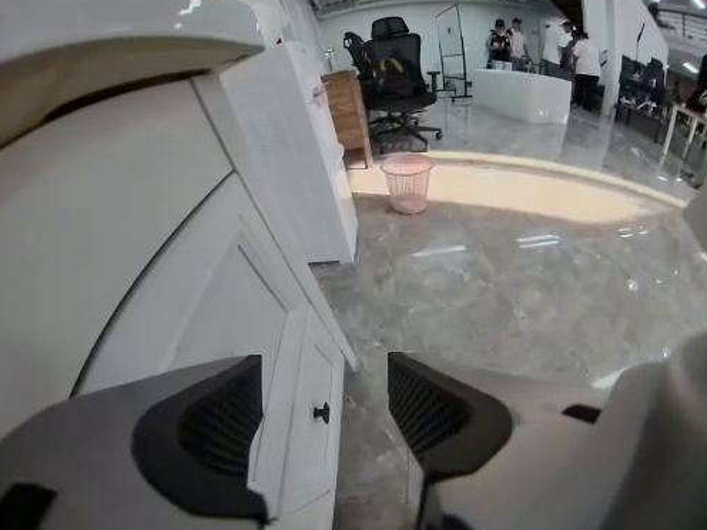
### With the gripper opened to 0.12 m, will the pink waste basket fit between the fingers? Answer yes or no.
no

### Compute the norm of the vector from the office chair at (396, 67) to the pink waste basket at (408, 181). (Unit: m)
around 1.44 m

### Does the office chair or the pink waste basket sit farther from the camera?
the office chair

